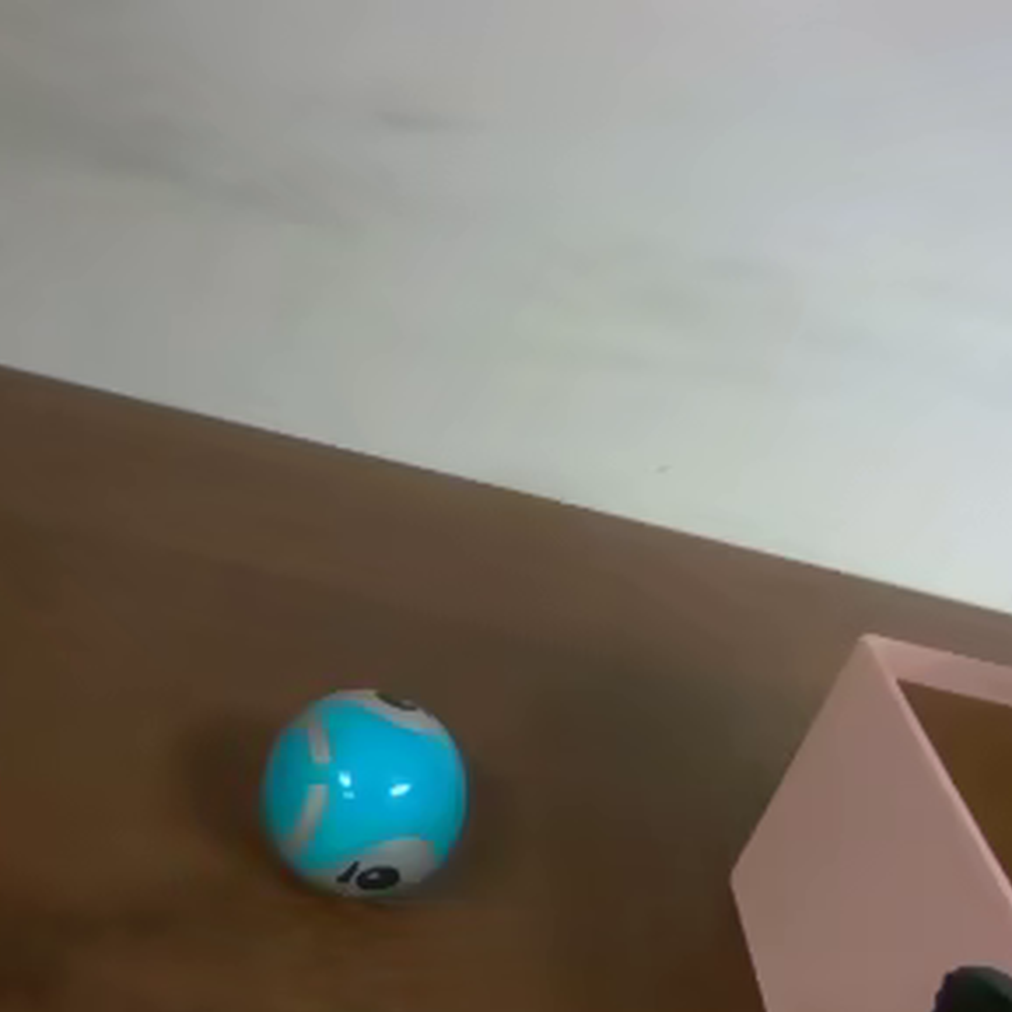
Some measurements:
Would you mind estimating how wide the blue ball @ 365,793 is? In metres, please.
0.057 metres

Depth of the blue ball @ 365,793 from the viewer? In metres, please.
0.310 metres

